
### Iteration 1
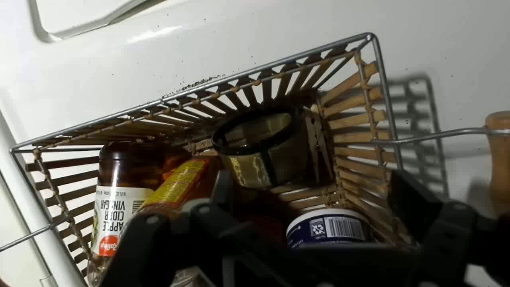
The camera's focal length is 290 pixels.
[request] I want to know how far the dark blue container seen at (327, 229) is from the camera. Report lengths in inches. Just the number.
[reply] 10.1

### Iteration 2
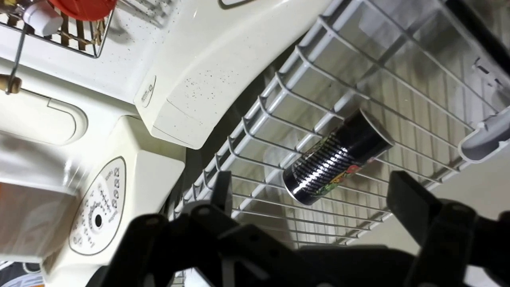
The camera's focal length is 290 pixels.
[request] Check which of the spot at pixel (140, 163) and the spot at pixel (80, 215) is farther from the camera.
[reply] spot at pixel (80, 215)
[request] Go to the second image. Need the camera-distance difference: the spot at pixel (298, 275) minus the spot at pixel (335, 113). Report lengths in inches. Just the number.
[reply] -6.6

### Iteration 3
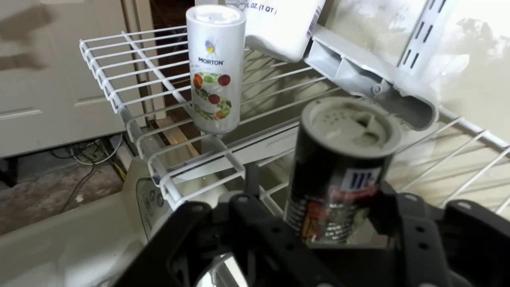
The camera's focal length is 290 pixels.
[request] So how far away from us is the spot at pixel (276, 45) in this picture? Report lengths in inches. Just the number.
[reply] 12.6
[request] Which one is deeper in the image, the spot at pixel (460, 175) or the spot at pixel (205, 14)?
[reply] spot at pixel (460, 175)
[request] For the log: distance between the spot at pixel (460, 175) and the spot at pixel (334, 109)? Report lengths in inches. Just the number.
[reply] 12.0
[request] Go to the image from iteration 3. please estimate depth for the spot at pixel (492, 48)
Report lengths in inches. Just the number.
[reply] 11.8
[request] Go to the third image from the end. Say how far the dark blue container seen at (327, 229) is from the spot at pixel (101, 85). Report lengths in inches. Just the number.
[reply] 11.6

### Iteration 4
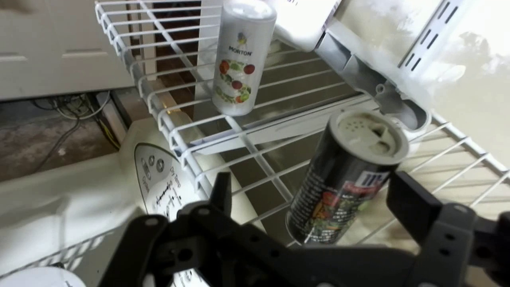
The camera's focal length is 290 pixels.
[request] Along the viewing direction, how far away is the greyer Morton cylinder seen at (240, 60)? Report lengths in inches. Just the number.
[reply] 8.9
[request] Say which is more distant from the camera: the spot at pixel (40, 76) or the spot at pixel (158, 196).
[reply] spot at pixel (40, 76)
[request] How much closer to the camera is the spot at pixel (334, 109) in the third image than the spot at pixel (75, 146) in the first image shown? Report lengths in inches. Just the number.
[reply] 7.1
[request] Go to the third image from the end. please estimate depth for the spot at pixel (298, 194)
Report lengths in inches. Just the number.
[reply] 10.0

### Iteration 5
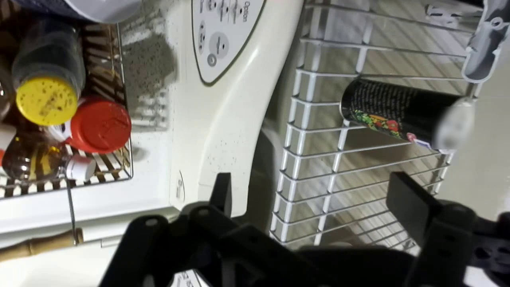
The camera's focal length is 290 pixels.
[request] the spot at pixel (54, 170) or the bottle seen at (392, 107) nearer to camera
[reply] bottle seen at (392, 107)
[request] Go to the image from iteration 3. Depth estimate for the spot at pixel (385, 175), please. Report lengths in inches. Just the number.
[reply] 4.8
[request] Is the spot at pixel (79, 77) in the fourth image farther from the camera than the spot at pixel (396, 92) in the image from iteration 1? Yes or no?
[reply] yes
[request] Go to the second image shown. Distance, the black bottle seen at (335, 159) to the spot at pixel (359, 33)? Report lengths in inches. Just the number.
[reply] 3.7
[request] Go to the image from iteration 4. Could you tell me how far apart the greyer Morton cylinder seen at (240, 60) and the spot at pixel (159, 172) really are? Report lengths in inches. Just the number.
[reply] 11.5
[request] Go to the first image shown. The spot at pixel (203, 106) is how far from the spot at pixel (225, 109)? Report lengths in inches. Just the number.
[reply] 1.3
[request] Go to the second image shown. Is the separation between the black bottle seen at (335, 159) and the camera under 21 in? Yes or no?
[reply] yes
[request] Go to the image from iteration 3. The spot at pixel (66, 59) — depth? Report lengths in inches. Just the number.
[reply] 56.1
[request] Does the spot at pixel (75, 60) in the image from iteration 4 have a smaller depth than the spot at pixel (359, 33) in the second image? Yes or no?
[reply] no
